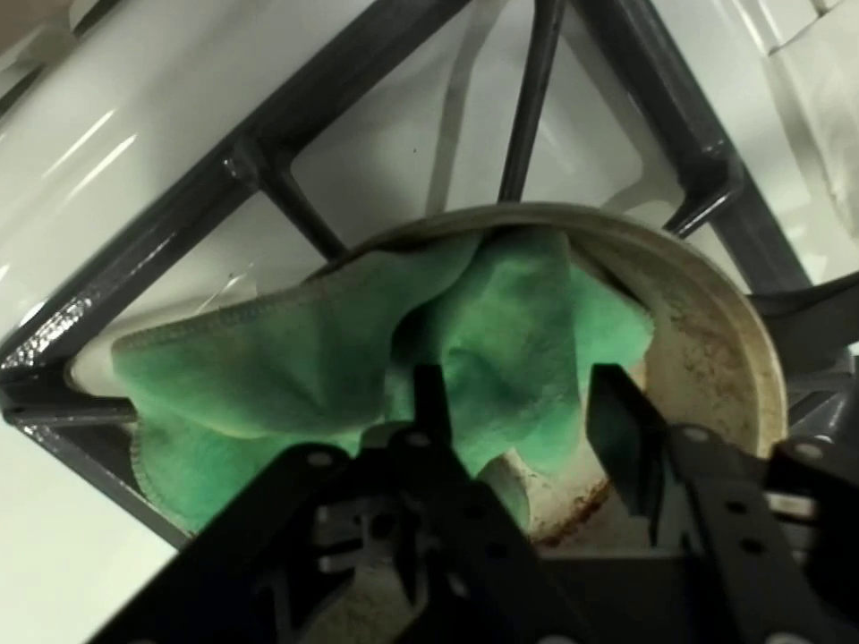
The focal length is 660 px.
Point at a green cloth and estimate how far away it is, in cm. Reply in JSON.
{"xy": [277, 372], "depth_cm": 15.2}
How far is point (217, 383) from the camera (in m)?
0.153
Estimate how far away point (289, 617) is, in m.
0.102
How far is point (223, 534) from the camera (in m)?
0.099
